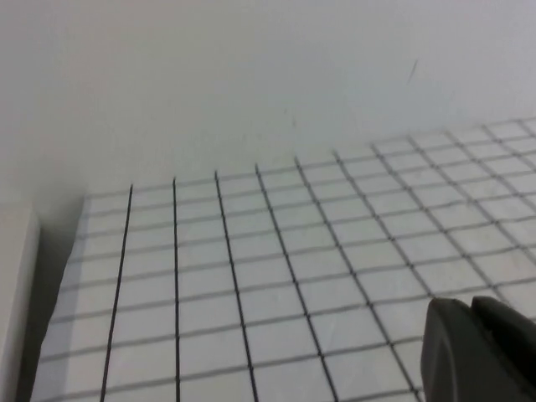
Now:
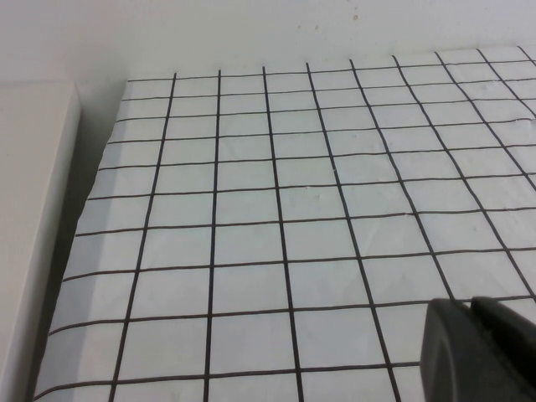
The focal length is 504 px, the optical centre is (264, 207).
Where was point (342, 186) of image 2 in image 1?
[298, 285]
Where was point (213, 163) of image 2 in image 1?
[173, 274]
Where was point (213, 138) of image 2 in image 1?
[172, 248]
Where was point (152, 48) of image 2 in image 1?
[107, 164]
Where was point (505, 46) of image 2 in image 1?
[432, 133]
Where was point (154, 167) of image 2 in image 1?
[115, 283]
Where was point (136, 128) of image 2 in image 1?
[96, 245]
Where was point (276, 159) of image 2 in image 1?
[233, 263]
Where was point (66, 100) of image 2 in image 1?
[26, 222]
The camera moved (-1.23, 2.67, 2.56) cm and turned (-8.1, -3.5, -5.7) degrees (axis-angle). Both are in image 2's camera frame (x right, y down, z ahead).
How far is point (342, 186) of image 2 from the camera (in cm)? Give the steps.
In image 1: (298, 285)
Lens distortion: small
Corrected for the turn = (298, 285) rotated by (8.1, 3.5, 5.7) degrees = (324, 218)
Disparity in y = 218 − 186 = 32 px
Pixels from centre = 218 − 207 = 11 px
Depth = (focal length × move down − pixels from centre × move ahead) ÷ disparity = (504 × 2.67 − 11 × 2.56) ÷ 32 = (1345.68 − 28.16) ÷ 32 = 1317.52 ÷ 32 = 41.2 cm
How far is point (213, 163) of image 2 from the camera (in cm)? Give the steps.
In image 1: (173, 274)
Lens distortion: small
Corrected for the turn = (173, 274) rotated by (8.1, 3.5, 5.7) degrees = (202, 194)
Disparity in y = 194 − 163 = 31 px
Pixels from centre = 194 − 207 = -13 px
Depth = (focal length × move down − pixels from centre × move ahead) ÷ disparity = (504 × 2.67 − (-13) × 2.56) ÷ 31 = (1345.68 − (-33.28)) ÷ 31 = 1378.96 ÷ 31 = 44.5 cm
